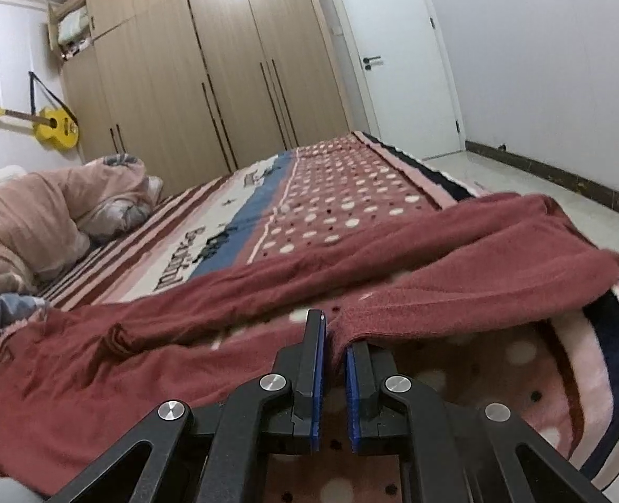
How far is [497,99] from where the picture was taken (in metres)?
1.878

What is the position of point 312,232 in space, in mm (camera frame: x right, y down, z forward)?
(4, -25, 444)

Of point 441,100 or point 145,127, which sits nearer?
point 145,127

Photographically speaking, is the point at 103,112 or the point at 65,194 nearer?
the point at 65,194

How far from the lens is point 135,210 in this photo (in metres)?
1.116

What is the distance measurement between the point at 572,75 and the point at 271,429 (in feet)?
6.154

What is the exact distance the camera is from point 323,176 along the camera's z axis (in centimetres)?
79.4

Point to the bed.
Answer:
(352, 195)

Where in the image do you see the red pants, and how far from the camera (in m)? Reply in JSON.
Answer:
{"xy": [241, 301], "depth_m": 0.297}

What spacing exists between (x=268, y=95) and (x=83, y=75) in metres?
1.621

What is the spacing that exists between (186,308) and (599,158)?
1.818 m

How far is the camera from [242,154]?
2192 millimetres

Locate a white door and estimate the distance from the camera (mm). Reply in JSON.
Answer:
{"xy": [394, 53], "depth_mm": 2369}

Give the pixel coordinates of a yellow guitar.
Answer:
[51,124]

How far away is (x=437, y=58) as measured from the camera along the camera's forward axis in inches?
93.21

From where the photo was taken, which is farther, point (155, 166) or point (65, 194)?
point (155, 166)

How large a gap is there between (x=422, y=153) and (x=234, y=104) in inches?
67.98

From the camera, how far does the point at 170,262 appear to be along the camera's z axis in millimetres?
561

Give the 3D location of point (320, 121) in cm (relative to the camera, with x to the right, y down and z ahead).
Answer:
(6.7, -89.2, 210.4)

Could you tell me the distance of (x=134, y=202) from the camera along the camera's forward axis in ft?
3.715

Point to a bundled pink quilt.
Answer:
(20, 222)

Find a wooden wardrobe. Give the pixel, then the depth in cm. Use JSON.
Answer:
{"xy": [210, 53], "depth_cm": 188.1}

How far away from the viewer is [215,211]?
2.676 feet
